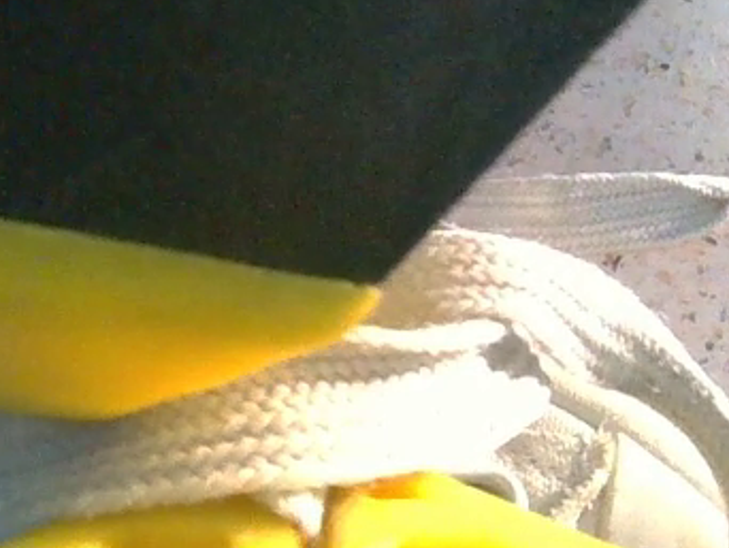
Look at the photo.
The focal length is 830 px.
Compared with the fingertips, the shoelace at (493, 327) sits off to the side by 0.7 inches to the right.
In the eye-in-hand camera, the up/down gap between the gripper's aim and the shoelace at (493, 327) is 0.8 inches up.
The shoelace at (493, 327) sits 3.4 inches from the camera.
